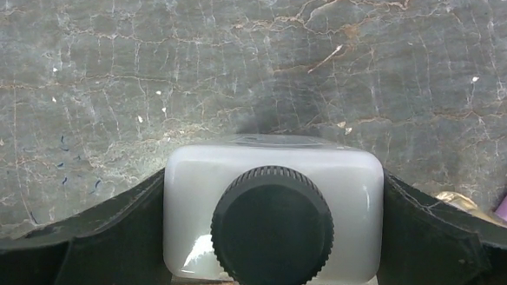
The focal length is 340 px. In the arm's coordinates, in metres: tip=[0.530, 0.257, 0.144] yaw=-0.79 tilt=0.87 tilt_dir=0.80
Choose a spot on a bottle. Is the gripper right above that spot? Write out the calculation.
Bottle: pixel (271, 213)
Spot straight below the gripper: (273, 172)
Error right in the picture ≈ 0.001 m
Error up in the picture ≈ -0.004 m
Picture right, in the arm's axes = (cos(yaw), sin(yaw)) = (cos(-0.79), sin(-0.79)) = (0.704, -0.710)
Picture up, in the arm's axes = (-sin(yaw), cos(yaw)) = (0.710, 0.704)
Move = error right * picture right + error up * picture up = 0.001 * (0.704, -0.710) + (-0.004) * (0.710, 0.704) = (-0.002, -0.004) m
Target = tip + move = (0.530, 0.257) + (-0.002, -0.004) = (0.528, 0.253) m
Distance to move = sqrt((-0.002)^2 + (-0.004)^2) = 0.004 m
Lined up (within 0.02 m)? 0.004 < 0.02, so yes
